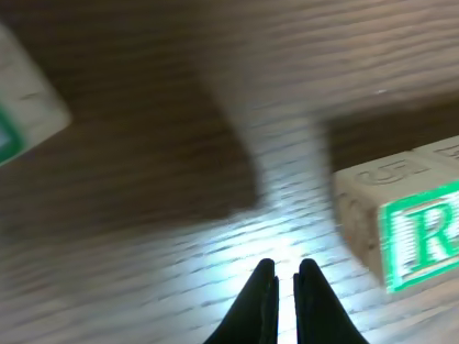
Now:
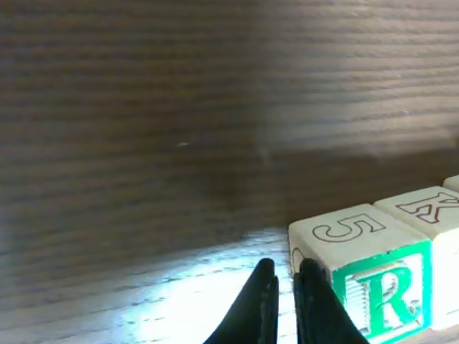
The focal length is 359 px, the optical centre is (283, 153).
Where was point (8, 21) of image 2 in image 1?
[259, 10]
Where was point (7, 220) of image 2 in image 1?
[265, 168]
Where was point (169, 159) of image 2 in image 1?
[372, 107]
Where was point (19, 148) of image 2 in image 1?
[271, 111]
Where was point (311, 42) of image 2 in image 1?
out of view
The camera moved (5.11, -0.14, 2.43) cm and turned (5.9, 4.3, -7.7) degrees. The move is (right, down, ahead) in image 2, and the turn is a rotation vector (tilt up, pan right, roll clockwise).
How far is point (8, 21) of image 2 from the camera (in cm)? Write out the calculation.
Same point in image 1: (259, 10)
Lens distortion: too large to triangulate
Depth by eye ≈ 7.8 cm
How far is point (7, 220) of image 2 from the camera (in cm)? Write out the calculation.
Same point in image 1: (265, 168)
Lens distortion: too large to triangulate
Depth by eye ≈ 8.5 cm
